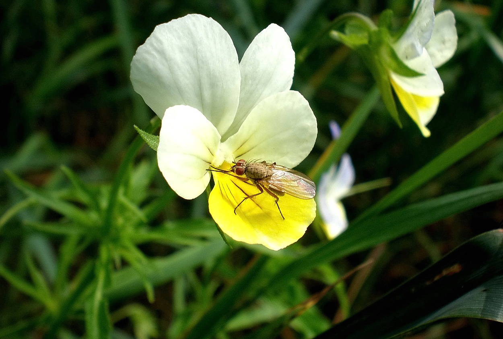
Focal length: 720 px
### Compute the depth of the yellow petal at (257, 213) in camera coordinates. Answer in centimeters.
5.8

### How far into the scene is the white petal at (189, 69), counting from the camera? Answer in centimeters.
5.5

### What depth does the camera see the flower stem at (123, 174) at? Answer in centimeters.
6.8

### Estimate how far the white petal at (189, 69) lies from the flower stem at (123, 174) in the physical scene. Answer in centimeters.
1.7

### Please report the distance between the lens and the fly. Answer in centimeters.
5.9

